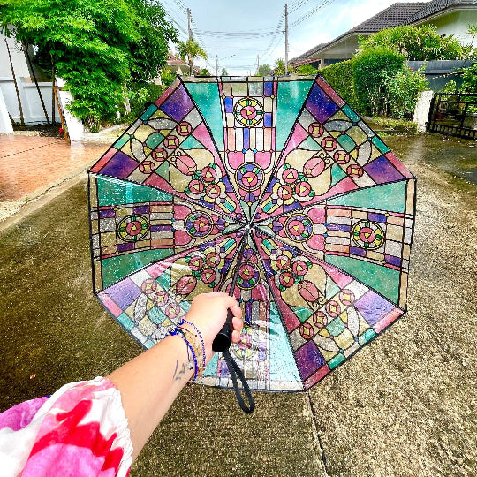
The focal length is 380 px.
<question>Say the depth of the stained glass umbrella.
[1] 43.1 in [2] 9.6 in [3] 20.4 in [4] 91.2 in</question>
<answer>1</answer>
<question>Depth estimate for pixel 273,118, please.
[1] 41.9 in [2] 25.8 in</question>
<answer>1</answer>
<question>distance from camera to pixel 156,250?
[1] 44.2 in [2] 62.0 in</question>
<answer>1</answer>
<question>I'd like the distance from the camera to pixel 333,336.
[1] 20.1 in [2] 56.3 in [3] 40.0 in [4] 28.4 in</question>
<answer>3</answer>
<question>I'd like the distance from the camera to pixel 229,167.
[1] 22.6 in [2] 43.8 in</question>
<answer>2</answer>
